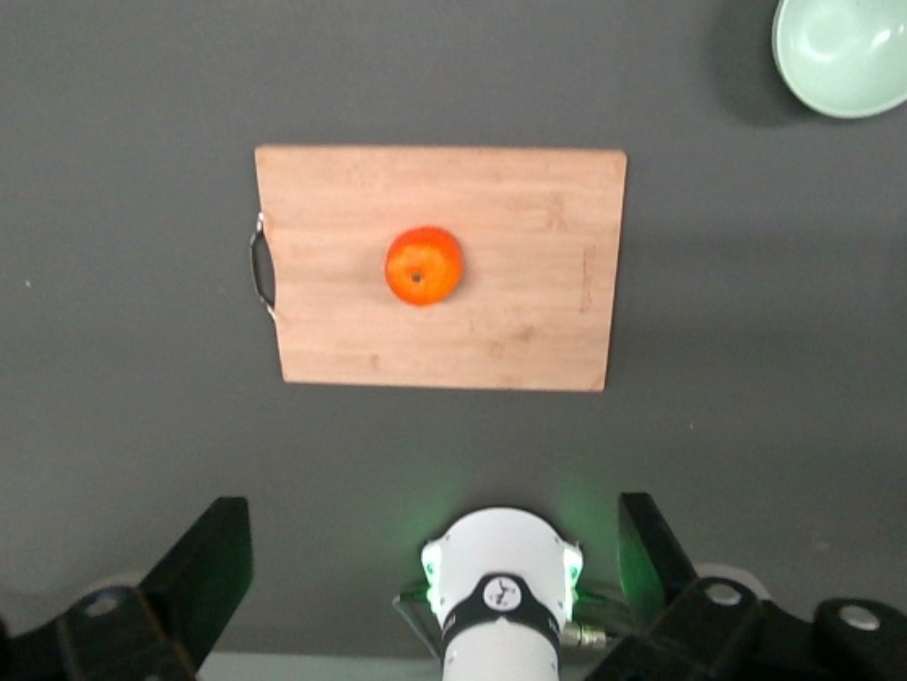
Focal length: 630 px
How far to the left or right of where the gripper is pointing is the orange at (423, 262), in millimeters? Answer in JSON. Count right as positive.
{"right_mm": -35}
What is the depth gap between the gripper fingertips and the orange at (423, 262), along the approach direction only, in millimeters? Answer in JSON.
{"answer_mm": 380}
Which way in the onboard image, up or down, gets the tool pointing at the orange at (423, 262)? Answer in JSON.
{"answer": "up"}
